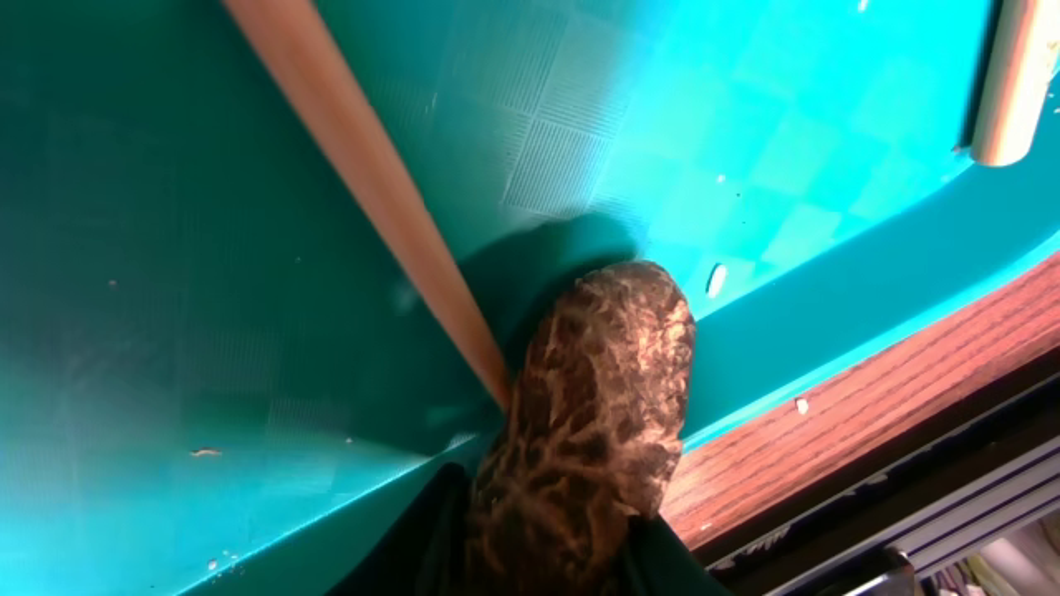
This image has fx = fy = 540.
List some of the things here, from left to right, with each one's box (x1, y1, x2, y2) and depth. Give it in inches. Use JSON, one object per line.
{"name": "teal plastic tray", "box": [0, 0, 1060, 596], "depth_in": 2.9}
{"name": "wooden stick", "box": [225, 0, 510, 409], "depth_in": 2.1}
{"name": "wooden stick", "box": [971, 0, 1060, 167], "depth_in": 3.1}

